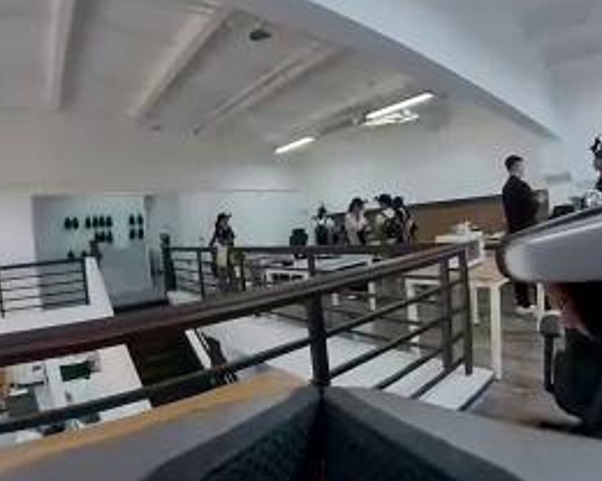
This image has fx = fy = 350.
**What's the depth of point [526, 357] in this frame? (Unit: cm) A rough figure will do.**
233

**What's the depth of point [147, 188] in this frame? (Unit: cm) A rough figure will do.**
613

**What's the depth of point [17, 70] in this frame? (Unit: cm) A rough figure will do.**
374

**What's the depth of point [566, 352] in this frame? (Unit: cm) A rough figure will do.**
111

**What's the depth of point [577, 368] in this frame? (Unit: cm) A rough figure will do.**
106

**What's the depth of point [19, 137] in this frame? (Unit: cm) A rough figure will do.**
478

